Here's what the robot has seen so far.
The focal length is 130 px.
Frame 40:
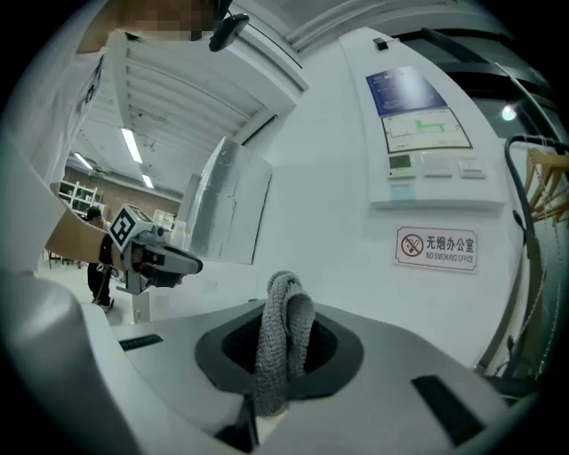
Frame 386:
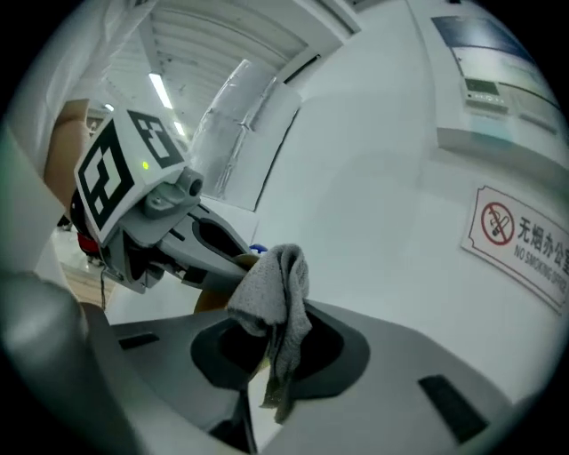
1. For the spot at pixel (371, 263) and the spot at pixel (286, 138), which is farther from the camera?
The spot at pixel (286, 138).
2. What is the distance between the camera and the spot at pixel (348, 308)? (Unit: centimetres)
Around 22.3 cm.
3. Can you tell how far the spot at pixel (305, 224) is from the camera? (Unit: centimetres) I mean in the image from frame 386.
Around 37.3 cm.
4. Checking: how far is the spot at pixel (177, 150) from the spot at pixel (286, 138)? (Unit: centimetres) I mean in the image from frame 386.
Around 61.9 cm.
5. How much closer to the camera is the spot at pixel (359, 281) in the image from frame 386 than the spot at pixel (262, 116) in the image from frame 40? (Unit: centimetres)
97.9 cm.
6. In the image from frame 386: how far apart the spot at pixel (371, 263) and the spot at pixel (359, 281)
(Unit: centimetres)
Around 4.2 cm.
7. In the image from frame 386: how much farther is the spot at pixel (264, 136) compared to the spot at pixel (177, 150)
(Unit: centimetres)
Around 44.4 cm.
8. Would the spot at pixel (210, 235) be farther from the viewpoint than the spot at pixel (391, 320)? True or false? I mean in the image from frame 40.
True.
